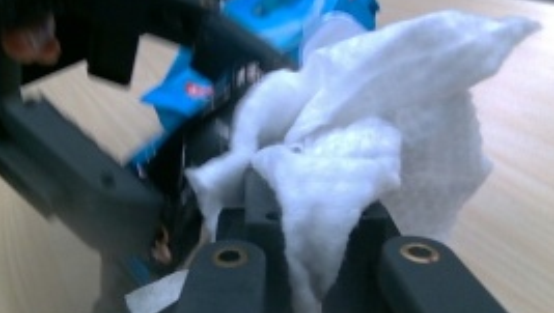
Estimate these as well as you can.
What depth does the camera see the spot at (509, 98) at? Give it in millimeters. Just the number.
339
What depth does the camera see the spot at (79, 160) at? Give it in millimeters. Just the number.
91
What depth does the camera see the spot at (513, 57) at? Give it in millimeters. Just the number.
381
